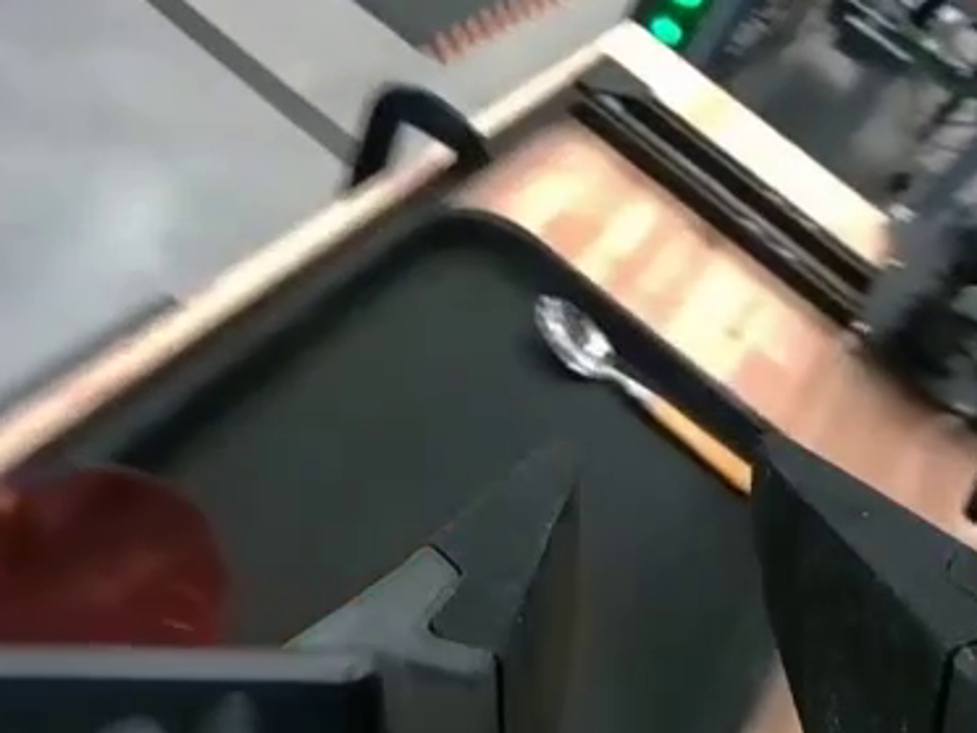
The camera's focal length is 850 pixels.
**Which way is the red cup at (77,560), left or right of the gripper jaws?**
Left for the red cup at (77,560).

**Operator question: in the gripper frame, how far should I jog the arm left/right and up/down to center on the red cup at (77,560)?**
The gripper should go 195 mm to the left and 122 mm down.

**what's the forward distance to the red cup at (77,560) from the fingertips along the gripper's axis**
Roughly 155 mm ahead of the tips.

